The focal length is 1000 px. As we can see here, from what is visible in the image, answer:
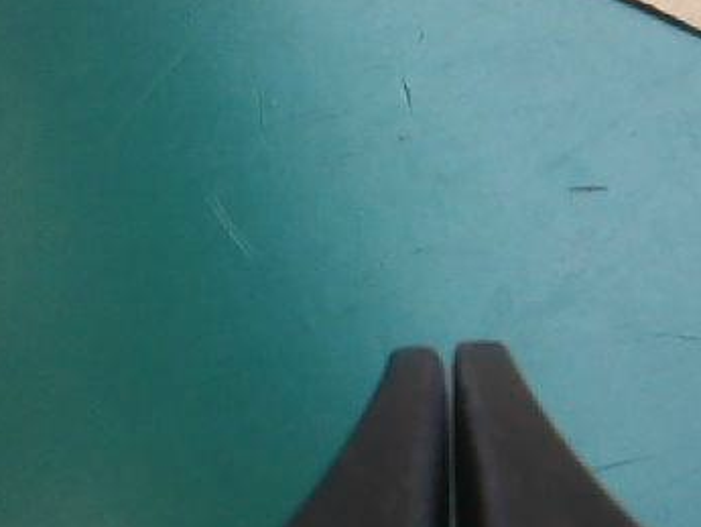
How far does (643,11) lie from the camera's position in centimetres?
22.0

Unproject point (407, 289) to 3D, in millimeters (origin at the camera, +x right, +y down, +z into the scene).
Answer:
(12, 6, 218)

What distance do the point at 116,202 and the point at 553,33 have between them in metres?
0.11

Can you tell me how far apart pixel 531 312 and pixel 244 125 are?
7.7cm

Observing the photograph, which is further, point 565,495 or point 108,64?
point 108,64

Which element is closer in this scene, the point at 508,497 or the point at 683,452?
the point at 508,497

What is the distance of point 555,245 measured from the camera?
0.21 meters

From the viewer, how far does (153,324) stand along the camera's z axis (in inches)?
8.90

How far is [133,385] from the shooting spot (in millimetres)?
224

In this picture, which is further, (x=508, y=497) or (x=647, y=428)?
(x=647, y=428)

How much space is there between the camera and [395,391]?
4.10 inches

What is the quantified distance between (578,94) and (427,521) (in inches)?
6.06

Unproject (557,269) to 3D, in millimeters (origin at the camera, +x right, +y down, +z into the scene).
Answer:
(44, 1, 213)

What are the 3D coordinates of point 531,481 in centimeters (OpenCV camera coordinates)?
(1.5, 1.8, 8.7)

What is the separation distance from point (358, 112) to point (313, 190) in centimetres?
2.0

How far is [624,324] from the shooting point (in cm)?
20.8

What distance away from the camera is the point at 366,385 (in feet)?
0.71

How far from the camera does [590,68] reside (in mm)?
219

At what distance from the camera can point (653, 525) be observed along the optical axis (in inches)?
7.93

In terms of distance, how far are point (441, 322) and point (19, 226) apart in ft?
0.32
